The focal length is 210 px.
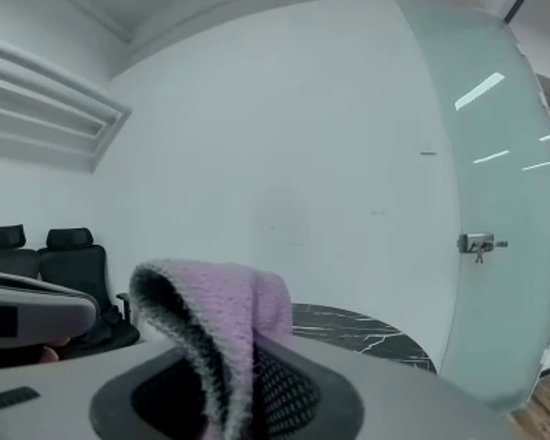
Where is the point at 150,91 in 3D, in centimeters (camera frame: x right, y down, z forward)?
(-85.1, -95.5, 119.5)

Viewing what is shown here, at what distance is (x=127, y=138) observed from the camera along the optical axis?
121.8 centimetres

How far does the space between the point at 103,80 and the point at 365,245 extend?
2320mm

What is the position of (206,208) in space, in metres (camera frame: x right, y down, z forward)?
(-0.366, -0.066, 1.084)

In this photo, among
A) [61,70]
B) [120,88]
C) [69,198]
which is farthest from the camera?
[120,88]

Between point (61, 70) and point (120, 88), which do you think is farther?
point (120, 88)

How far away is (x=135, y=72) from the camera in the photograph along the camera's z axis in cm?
124.8

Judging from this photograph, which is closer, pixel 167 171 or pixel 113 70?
pixel 167 171

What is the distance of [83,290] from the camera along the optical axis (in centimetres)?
95.6

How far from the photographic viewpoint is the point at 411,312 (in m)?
0.86

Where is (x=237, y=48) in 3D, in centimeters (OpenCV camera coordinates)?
(-18.5, -107.2, 108.4)

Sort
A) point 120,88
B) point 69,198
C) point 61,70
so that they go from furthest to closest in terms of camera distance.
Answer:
point 120,88
point 69,198
point 61,70

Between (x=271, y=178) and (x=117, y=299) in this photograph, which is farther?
(x=117, y=299)

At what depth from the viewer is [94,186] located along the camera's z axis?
1.27m

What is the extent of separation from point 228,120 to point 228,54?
1.599 ft

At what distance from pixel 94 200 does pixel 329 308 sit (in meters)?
1.81

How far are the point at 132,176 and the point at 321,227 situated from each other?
123.5 cm

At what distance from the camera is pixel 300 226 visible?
0.99m

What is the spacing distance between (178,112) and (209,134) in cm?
31.3

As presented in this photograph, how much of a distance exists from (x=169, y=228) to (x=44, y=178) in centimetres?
105.4

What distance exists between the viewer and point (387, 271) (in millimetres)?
900

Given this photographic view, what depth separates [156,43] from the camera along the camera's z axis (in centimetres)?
124.4

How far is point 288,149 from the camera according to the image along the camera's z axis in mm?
1020
